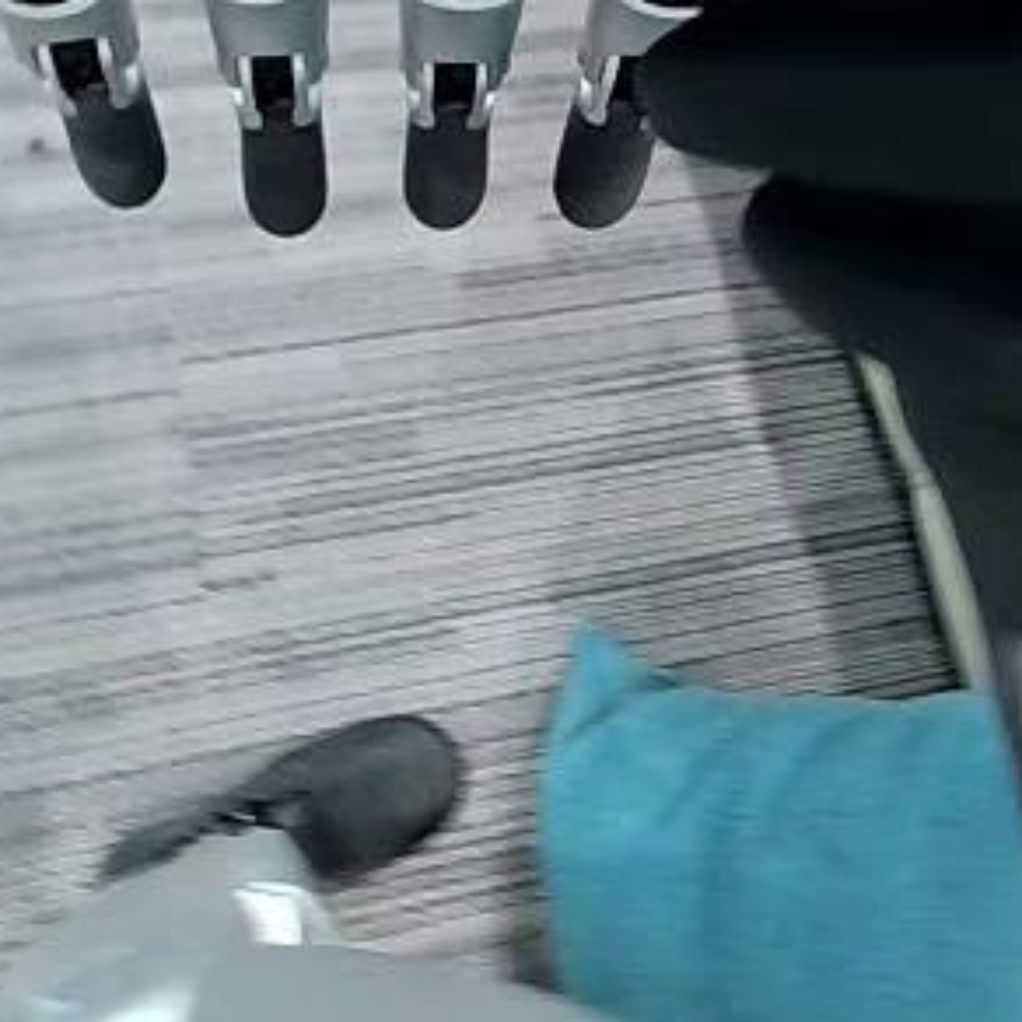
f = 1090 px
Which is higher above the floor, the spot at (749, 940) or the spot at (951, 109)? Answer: spot at (951, 109)
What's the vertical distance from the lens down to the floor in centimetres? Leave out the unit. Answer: 56.8
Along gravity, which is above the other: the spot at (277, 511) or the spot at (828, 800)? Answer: spot at (828, 800)
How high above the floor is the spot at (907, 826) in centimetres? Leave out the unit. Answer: 20.2
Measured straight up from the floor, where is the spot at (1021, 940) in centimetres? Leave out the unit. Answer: 24.0
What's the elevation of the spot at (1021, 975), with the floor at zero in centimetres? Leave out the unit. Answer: 24.0
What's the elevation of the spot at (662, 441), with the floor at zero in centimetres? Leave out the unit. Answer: 0.0
